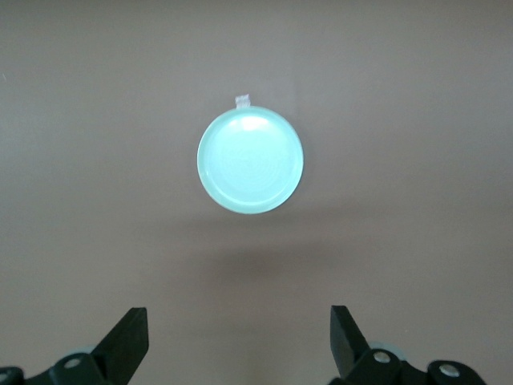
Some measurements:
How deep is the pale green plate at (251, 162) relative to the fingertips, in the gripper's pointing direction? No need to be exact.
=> Looks like 16 in.
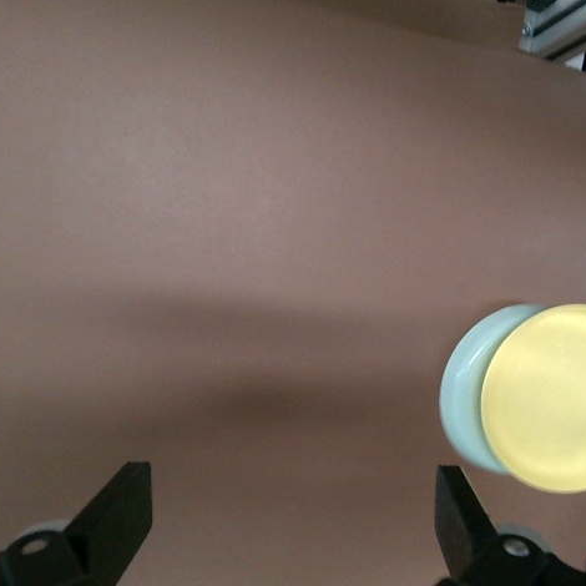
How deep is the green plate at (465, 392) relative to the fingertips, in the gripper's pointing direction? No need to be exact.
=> Looks like 11 in.
